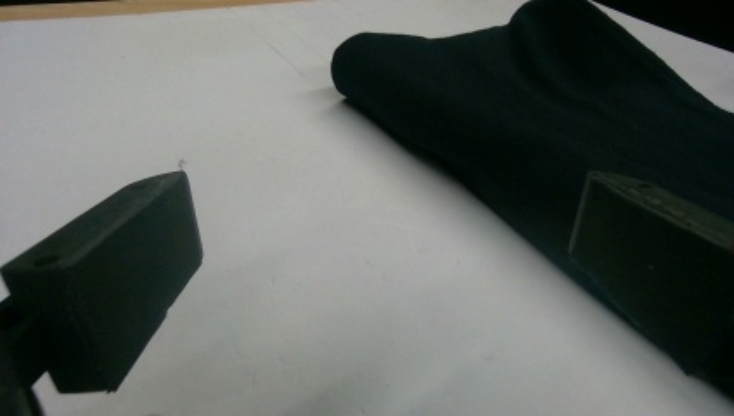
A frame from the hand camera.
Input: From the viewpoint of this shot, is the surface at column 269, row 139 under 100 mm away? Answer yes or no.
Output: No
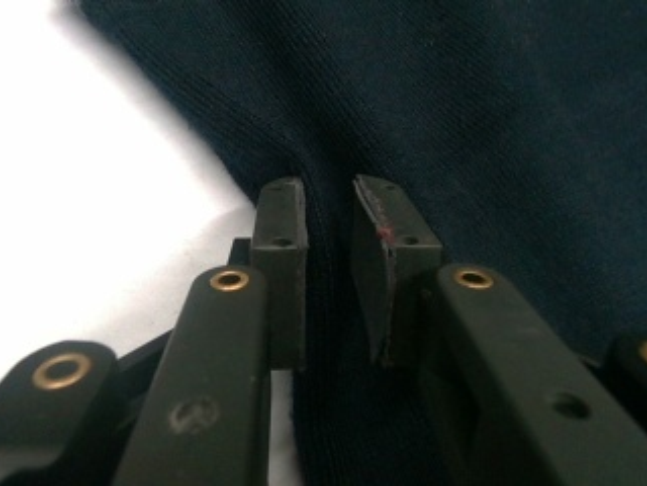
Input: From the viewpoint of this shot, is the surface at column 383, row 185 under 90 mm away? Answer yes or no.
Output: No
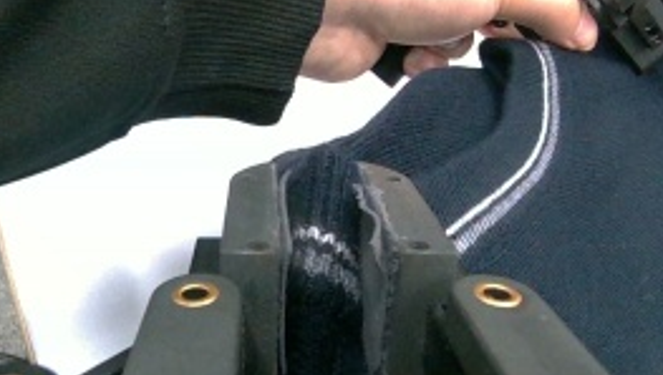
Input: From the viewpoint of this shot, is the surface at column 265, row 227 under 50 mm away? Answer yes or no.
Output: No
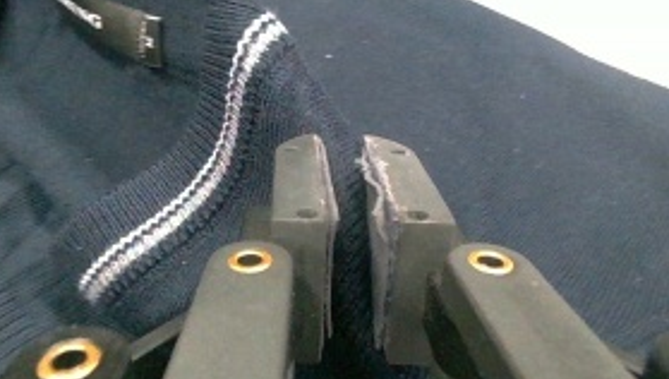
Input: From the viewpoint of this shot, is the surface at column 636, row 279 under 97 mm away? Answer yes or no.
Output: No
